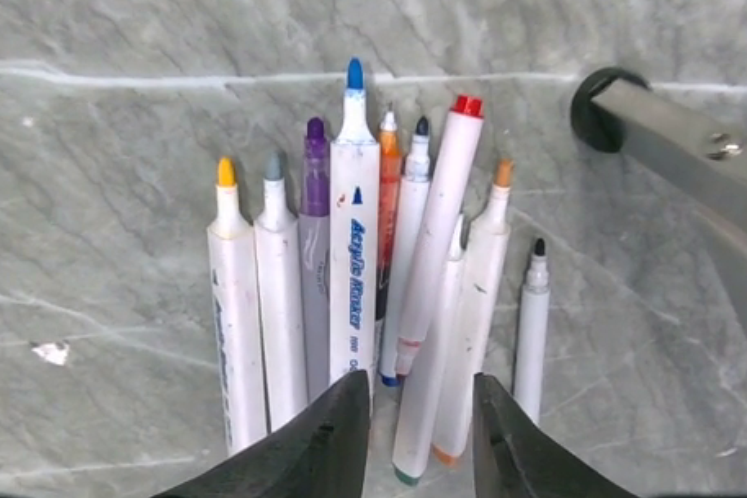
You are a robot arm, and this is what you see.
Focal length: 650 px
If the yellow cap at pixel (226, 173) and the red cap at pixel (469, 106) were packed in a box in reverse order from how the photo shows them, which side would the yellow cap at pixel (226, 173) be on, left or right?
right

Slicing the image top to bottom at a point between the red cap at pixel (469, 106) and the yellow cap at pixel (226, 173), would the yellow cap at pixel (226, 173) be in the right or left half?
left

